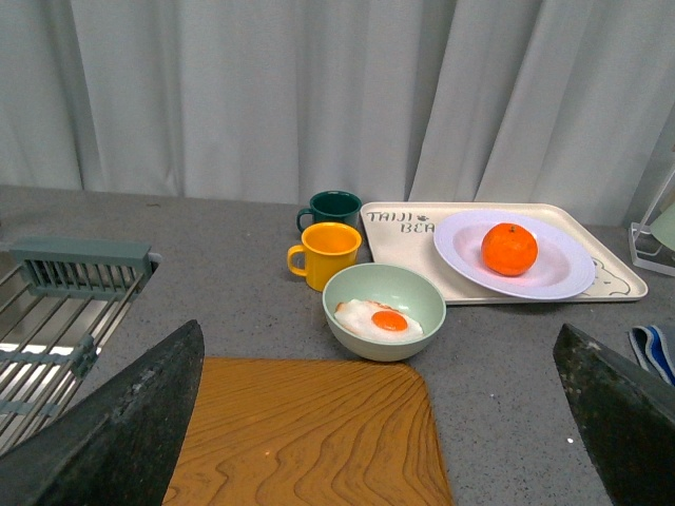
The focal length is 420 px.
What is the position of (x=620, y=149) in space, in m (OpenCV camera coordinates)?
(0.461, -0.179, 0.677)

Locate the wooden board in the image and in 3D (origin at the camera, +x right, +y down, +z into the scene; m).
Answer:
(307, 432), at (-0.026, 0.152, 0.369)

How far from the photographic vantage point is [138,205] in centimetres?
73.6

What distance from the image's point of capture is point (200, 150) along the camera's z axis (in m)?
0.712

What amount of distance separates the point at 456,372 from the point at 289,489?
0.706 feet

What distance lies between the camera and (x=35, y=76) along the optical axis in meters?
0.655

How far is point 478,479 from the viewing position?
1.158 feet

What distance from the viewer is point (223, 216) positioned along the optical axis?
0.714m

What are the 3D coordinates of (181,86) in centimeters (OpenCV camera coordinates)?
(-24.2, -27.0, 65.5)

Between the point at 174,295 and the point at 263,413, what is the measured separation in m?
0.228

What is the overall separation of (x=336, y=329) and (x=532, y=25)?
0.532 metres

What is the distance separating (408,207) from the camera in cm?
75.4

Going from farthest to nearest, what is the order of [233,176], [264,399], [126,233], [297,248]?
[233,176]
[126,233]
[297,248]
[264,399]

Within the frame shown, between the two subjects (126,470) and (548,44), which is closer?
(126,470)

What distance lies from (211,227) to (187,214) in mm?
64

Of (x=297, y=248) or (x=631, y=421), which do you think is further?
(x=297, y=248)

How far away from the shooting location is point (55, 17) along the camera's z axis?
626mm

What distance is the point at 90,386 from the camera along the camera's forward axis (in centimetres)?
41.5
